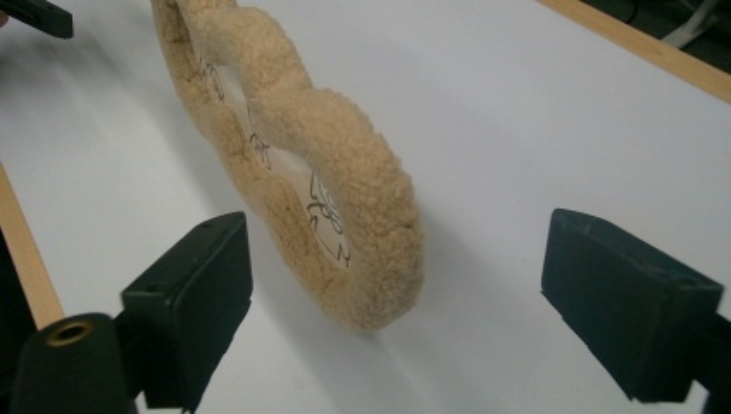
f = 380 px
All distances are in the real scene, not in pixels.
The point at column 333, row 268 and the point at column 190, row 57 are 207 millimeters apart.
Of the point at column 333, row 268 and the point at column 21, row 307, the camera is farther from the point at column 21, row 307.
From the viewpoint of this photo, the point at column 190, row 57 is 294 millimeters away.
In the real scene, the point at column 21, row 307 and the point at column 102, row 121 are separated by 163 millimeters, point to point.
The distance between the lens and the point at column 269, row 202 is 239 millimeters.
Measured from the camera, the point at column 95, row 254 is 266 millimeters away.
